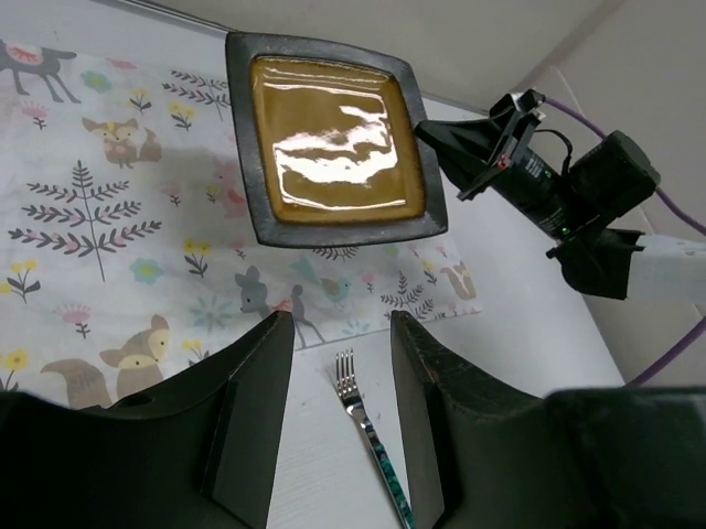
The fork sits 30.8 cm from the gripper's fingertips.
